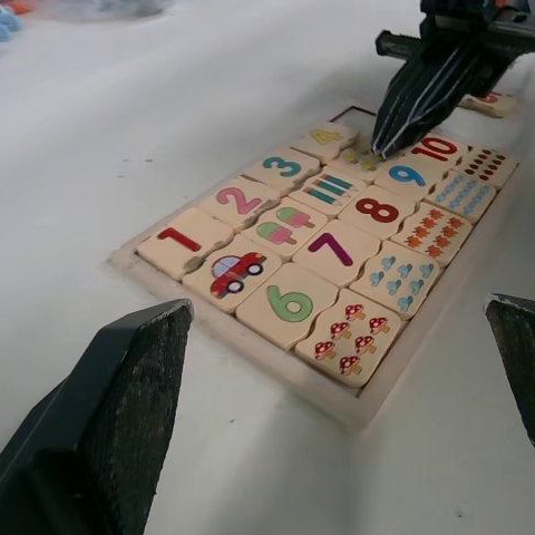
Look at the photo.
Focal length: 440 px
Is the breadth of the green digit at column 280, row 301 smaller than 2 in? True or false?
true
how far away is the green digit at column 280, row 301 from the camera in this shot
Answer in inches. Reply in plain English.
Approximately 6.8 in.
